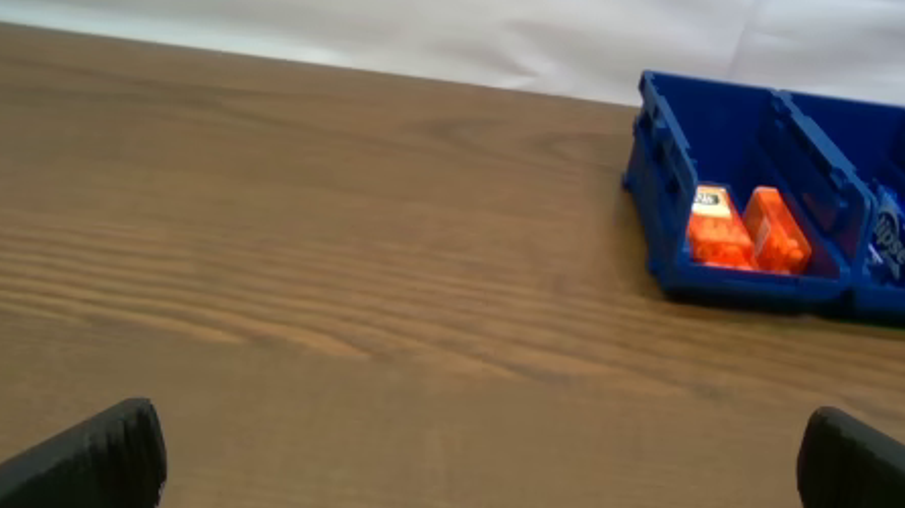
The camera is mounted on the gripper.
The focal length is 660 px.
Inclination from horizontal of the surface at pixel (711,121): 87°
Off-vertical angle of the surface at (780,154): 5°
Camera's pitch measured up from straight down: 51°
